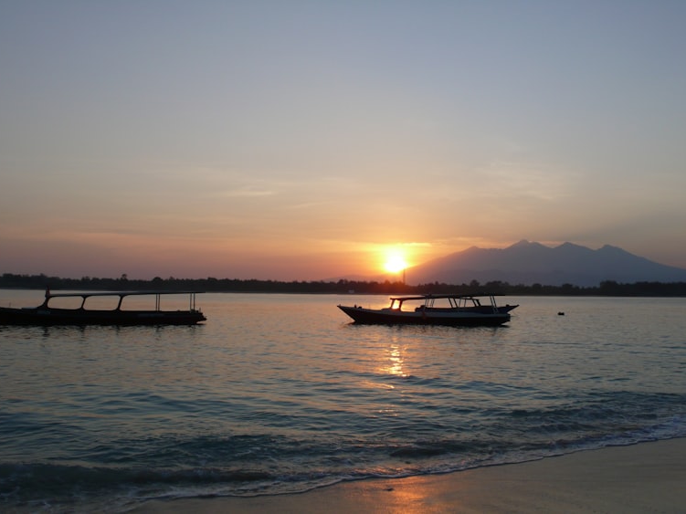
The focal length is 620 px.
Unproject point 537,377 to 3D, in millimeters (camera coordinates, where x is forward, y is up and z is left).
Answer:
(26892, -5302, -8549)

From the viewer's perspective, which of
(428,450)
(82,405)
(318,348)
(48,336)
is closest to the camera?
(428,450)

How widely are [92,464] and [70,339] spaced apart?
120 feet

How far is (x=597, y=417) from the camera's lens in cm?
1782

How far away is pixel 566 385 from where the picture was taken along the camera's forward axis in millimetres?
24244

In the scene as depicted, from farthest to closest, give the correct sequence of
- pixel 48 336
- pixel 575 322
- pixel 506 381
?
pixel 575 322 → pixel 48 336 → pixel 506 381

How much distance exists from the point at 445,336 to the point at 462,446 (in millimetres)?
40674

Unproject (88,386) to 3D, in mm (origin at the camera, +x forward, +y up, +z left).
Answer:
(23559, -4923, 9643)

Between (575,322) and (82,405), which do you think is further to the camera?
(575,322)

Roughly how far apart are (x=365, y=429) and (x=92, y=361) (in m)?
21.0

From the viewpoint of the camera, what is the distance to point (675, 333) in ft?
179

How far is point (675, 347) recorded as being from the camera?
136 ft

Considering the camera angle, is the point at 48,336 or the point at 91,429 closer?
the point at 91,429

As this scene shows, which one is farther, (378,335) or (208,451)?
(378,335)

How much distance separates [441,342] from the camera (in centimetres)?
4720

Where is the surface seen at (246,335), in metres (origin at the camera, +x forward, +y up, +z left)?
(51.30, -6.53, 8.00)

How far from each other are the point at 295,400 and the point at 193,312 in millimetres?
41668

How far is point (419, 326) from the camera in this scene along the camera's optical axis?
6615cm

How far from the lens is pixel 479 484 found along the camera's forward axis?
10.9 m

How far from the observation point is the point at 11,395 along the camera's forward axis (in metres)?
21.3

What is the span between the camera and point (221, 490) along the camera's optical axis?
10951 mm

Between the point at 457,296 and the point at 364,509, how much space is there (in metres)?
52.5

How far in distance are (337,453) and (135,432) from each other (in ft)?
18.1
